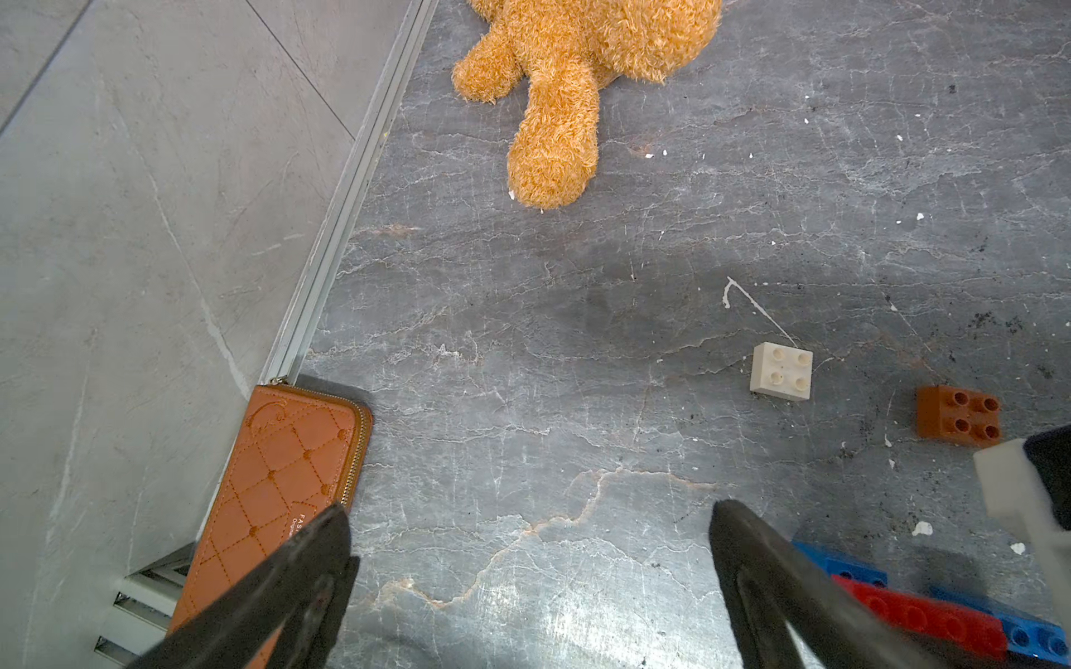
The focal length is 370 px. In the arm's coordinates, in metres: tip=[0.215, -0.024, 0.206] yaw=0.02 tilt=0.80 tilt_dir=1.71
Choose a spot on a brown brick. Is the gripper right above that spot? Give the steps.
Brown brick: pixel (959, 415)
Going straight down, the gripper lands at: (568, 479)
Error right in the picture ≈ 0.254 m
Error up in the picture ≈ 0.038 m
Picture right, in the arm's axes = (cos(yaw), sin(yaw)) = (cos(0.02), sin(0.02)) = (1.000, 0.020)
Picture up, in the arm's axes = (-sin(yaw), cos(yaw)) = (-0.020, 1.000)
Move = error right × picture right + error up × picture up = 0.254 × (1.000, 0.020) + 0.038 × (-0.020, 1.000) = (0.253, 0.043) m
Goal = tip + move = (0.215, -0.024) + (0.253, 0.043) = (0.468, 0.019) m
Distance to move = √(0.253² + 0.043²) = 0.257 m
Lined up (within 0.02 m)? 0.257 ≥ 0.02, so no
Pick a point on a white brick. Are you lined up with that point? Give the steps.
White brick: pixel (781, 371)
Going straight down, the gripper lands at: (568, 479)
Error right in the picture ≈ 0.152 m
Error up in the picture ≈ 0.067 m
Picture right, in the arm's axes = (cos(yaw), sin(yaw)) = (cos(0.02), sin(0.02)) = (1.000, 0.020)
Picture up, in the arm's axes = (-sin(yaw), cos(yaw)) = (-0.020, 1.000)
Move = error right × picture right + error up × picture up = 0.152 × (1.000, 0.020) + 0.067 × (-0.020, 1.000) = (0.151, 0.070) m
Goal = tip + move = (0.215, -0.024) + (0.151, 0.070) = (0.366, 0.046) m
Distance to move = √(0.151² + 0.070²) = 0.166 m
Lined up (within 0.02 m)? 0.166 ≥ 0.02, so no
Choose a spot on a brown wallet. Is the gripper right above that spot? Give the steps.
Brown wallet: pixel (278, 481)
Going straight down, the gripper lands at: (568, 479)
Error right in the picture ≈ -0.213 m
Error up in the picture ≈ -0.001 m
Picture right, in the arm's axes = (cos(yaw), sin(yaw)) = (cos(0.02), sin(0.02)) = (1.000, 0.020)
Picture up, in the arm's axes = (-sin(yaw), cos(yaw)) = (-0.020, 1.000)
Move = error right × picture right + error up × picture up = -0.213 × (1.000, 0.020) + (-0.001) × (-0.020, 1.000) = (-0.213, -0.005) m
Goal = tip + move = (0.215, -0.024) + (-0.213, -0.005) = (0.002, -0.029) m
Distance to move = √((-0.213)² + (-0.005)²) = 0.213 m
Lined up (within 0.02 m)? 0.213 ≥ 0.02, so no
